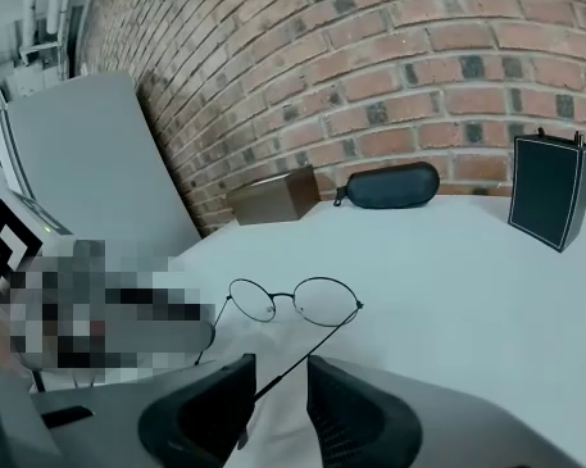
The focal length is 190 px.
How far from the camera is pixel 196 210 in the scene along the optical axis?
856 millimetres

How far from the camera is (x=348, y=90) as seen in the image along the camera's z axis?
0.35m

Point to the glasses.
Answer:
[296, 298]

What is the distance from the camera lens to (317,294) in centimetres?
20.6

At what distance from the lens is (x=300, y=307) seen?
0.20 m

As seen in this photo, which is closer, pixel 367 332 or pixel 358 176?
pixel 367 332

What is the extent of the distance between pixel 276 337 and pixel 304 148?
0.43m

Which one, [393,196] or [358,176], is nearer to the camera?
[393,196]

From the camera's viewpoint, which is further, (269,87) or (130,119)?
(130,119)

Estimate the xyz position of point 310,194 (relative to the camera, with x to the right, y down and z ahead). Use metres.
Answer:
(0.043, -0.096, 0.466)

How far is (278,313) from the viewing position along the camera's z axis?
0.20 meters

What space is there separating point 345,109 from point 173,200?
27.42 inches

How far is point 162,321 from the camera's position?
10.1cm

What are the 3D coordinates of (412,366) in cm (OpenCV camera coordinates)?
(8.7, 9.0, 10.6)

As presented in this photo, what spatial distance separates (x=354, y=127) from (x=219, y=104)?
394 mm

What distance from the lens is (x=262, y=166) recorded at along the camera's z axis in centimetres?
54.9

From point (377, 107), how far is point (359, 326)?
39.0cm

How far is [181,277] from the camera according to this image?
0.36m
